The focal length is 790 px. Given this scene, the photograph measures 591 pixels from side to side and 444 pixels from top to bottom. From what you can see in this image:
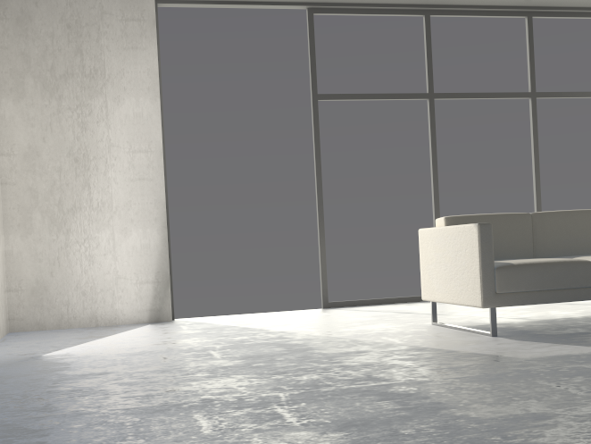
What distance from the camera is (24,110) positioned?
19.2ft

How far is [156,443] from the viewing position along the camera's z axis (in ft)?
6.96

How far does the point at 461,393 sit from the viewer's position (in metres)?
2.62

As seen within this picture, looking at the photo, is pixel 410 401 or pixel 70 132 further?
pixel 70 132

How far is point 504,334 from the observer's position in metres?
4.16

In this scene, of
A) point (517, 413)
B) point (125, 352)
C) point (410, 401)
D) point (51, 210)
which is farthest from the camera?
point (51, 210)

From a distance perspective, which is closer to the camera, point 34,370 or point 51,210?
point 34,370

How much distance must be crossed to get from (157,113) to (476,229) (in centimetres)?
294

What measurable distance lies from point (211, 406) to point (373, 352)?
51.3 inches

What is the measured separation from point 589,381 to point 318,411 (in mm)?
978

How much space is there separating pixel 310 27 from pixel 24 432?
4.88 metres

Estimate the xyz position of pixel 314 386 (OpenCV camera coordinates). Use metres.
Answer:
(0.07, 0.60, 2.89)

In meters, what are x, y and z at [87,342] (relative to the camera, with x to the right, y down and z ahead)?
(-1.28, 0.74, 4.81)

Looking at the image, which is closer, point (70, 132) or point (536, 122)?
point (70, 132)

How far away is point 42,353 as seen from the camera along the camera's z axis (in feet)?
14.3

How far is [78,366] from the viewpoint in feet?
12.3

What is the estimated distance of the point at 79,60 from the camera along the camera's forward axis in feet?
19.6

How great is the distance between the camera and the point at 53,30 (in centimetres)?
593

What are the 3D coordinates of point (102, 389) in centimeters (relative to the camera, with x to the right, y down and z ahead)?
(-76, 65, 306)

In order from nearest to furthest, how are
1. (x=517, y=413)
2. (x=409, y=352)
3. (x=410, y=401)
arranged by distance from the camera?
(x=517, y=413) < (x=410, y=401) < (x=409, y=352)

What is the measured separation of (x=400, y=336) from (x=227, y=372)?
132 cm

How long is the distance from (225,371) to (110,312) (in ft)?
9.17

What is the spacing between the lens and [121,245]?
5979 mm
